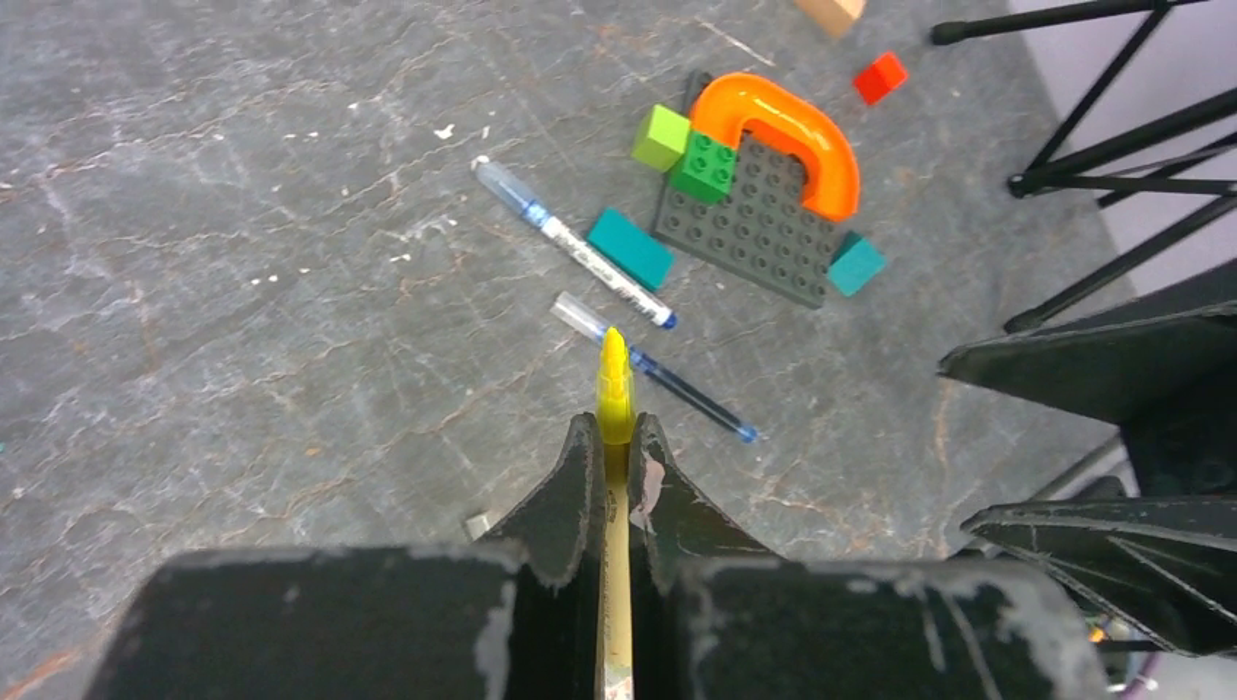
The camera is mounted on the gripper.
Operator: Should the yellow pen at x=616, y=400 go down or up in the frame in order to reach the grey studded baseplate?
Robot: up
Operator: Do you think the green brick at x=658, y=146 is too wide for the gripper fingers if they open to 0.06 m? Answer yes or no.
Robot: No.
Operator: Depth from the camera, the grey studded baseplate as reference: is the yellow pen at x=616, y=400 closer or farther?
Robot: closer
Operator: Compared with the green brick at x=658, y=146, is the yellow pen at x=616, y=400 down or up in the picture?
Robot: down
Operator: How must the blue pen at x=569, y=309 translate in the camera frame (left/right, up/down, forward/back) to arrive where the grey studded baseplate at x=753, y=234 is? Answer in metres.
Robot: 0.111 to the right / 0.053 up / 0.065 forward
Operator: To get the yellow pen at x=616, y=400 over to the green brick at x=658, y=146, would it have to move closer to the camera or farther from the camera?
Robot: farther
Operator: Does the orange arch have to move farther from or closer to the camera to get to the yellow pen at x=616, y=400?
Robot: closer
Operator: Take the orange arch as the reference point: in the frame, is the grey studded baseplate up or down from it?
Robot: down
